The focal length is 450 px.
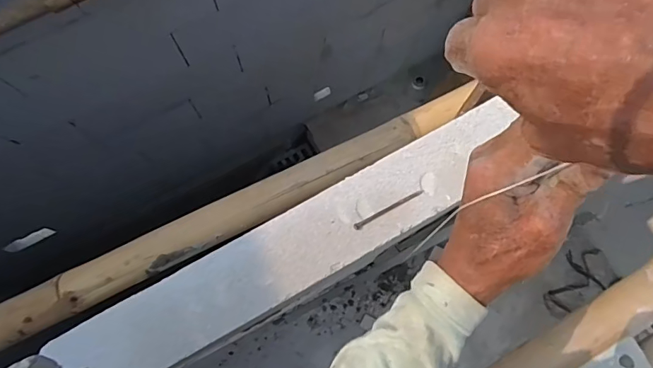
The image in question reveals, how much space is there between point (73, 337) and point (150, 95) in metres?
1.409

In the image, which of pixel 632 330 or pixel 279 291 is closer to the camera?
pixel 279 291

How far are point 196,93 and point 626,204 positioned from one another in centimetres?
209.3

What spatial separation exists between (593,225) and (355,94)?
149.0 centimetres

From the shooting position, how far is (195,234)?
2.447 ft

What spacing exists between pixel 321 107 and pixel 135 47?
49.75 inches

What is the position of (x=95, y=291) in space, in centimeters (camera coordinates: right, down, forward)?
(-36.9, 17.1, 71.7)

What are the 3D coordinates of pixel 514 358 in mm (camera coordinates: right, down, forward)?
(258, 239, 618)

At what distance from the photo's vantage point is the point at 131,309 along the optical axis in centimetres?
41.0

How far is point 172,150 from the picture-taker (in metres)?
2.104

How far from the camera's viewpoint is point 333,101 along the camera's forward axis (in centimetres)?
255.5

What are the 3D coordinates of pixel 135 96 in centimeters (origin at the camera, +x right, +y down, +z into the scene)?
(-69.8, -31.9, 164.3)

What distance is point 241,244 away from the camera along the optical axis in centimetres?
43.6

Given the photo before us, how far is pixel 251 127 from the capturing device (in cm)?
221.7

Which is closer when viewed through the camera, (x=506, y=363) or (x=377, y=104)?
(x=506, y=363)

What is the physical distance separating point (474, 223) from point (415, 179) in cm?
18.9

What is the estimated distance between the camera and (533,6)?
0.138 metres

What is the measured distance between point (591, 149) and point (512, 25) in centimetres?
4.6

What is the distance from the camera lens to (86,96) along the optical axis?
1493mm

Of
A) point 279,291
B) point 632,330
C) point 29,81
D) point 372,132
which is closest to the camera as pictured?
point 279,291

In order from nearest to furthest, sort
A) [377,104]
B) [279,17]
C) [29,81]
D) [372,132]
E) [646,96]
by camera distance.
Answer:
[646,96] → [372,132] → [29,81] → [279,17] → [377,104]

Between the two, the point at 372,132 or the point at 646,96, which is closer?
the point at 646,96

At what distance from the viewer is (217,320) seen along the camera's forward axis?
410 mm
